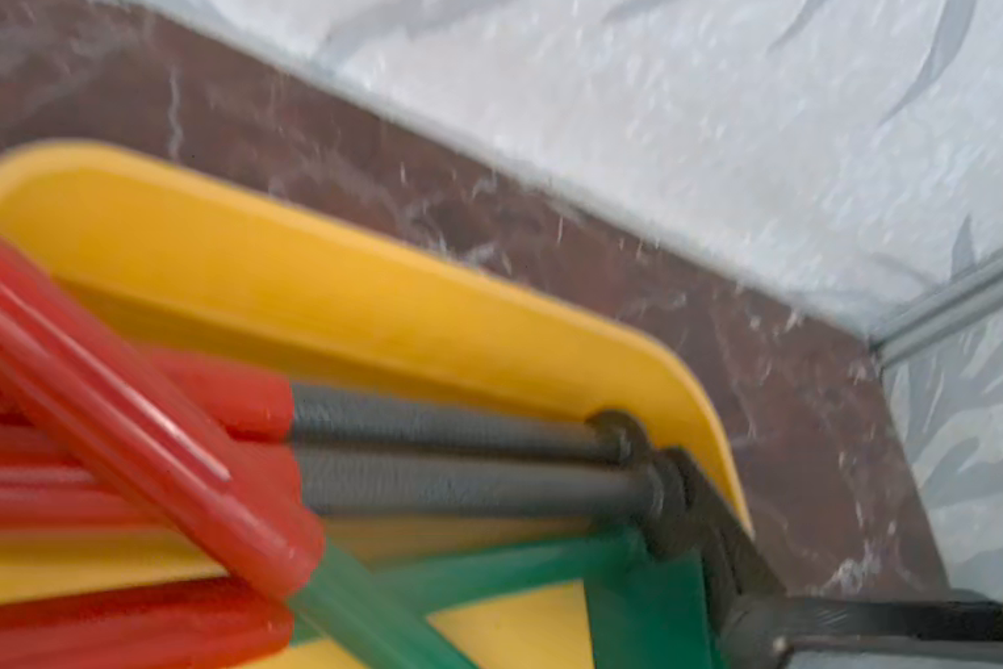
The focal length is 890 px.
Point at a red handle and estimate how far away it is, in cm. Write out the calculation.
Position in the image: (109, 421)
Edges: (89, 465), (161, 374)
Span in pixels = sqrt((161 - 89)^2 + (465 - 374)^2) = 116 px
Physical span ≈ 2.7 cm
Distance from the camera = focal length * physical span / span in pixels = 890 * 2.7 / 116 = 20.7 cm
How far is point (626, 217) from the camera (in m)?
0.670
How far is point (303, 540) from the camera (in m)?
0.233
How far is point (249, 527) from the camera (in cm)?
22.4
